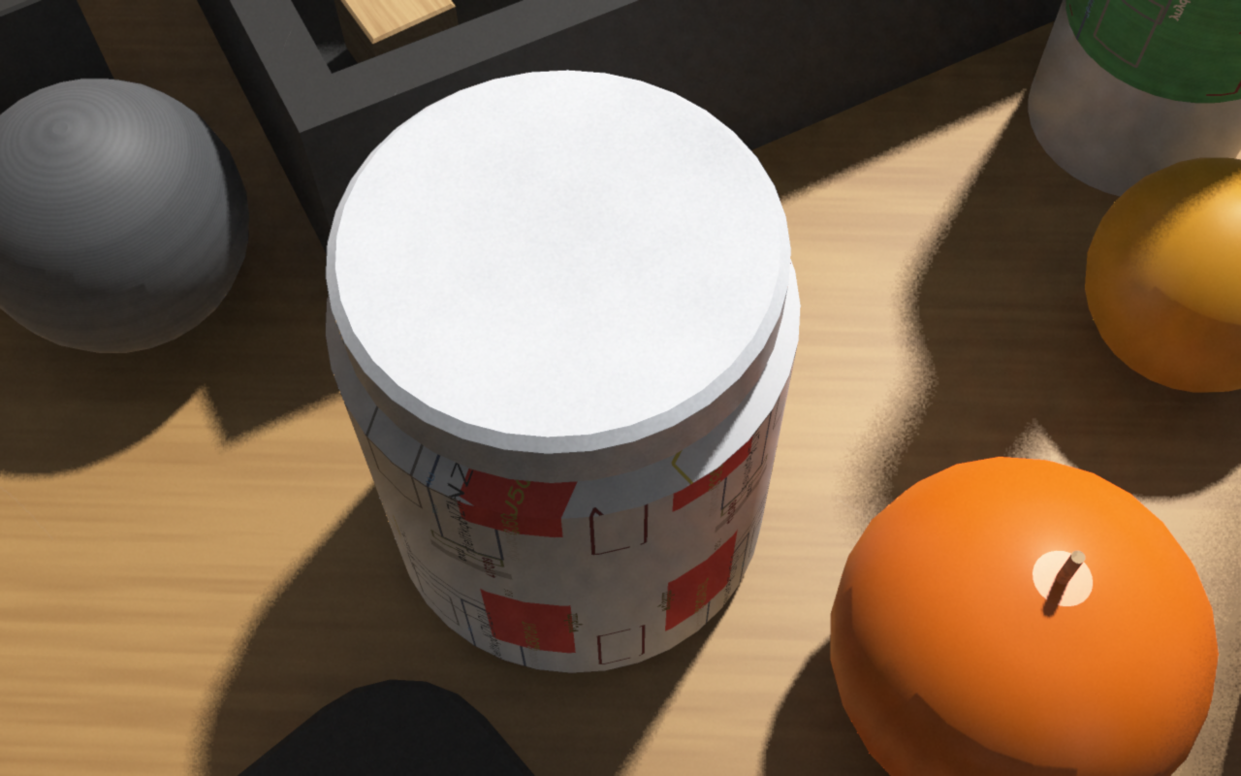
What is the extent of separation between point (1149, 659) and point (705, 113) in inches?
5.05

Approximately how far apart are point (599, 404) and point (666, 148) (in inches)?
2.14

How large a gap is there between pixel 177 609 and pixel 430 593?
2.60 inches

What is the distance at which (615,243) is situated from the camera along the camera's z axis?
0.792ft

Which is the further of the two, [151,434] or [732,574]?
[151,434]

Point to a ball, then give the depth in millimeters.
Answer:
(115,216), 310 millimeters

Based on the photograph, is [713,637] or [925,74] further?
[925,74]

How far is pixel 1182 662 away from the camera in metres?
0.254

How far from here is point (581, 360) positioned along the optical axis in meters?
0.230

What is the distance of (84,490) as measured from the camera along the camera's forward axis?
0.341m

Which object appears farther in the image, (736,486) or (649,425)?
(736,486)

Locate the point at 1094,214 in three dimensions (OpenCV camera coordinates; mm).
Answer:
(130, -48, 380)

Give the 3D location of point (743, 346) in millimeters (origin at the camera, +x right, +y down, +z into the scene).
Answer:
(20, -7, 231)

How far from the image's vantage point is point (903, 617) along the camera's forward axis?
261mm

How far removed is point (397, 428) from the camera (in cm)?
24.2

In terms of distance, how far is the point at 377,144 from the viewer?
31.4cm

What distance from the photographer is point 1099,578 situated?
25.4 centimetres

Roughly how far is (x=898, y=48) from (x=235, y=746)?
252 millimetres
